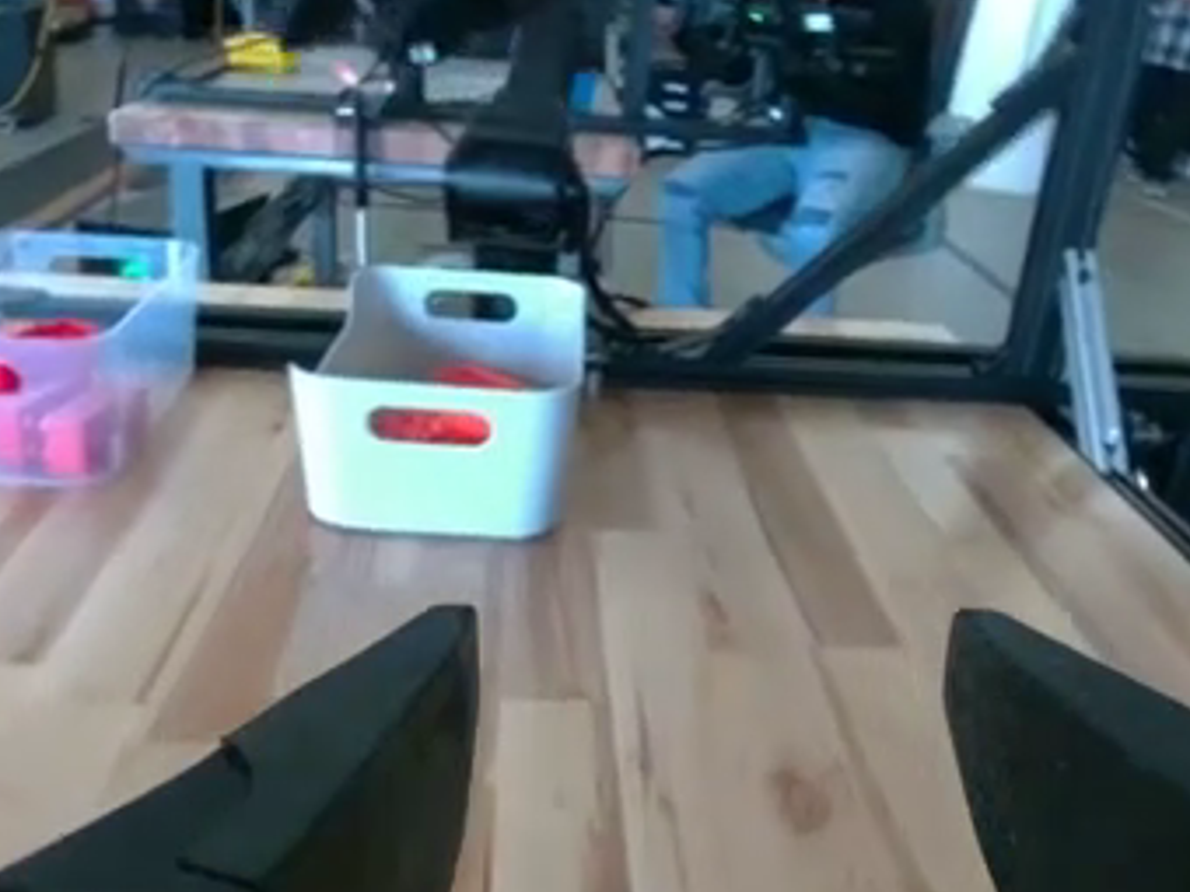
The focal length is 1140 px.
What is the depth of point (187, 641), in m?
0.454
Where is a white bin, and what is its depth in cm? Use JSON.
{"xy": [386, 487], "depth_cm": 54.2}
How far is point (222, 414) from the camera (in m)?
0.664
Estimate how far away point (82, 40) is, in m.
4.752
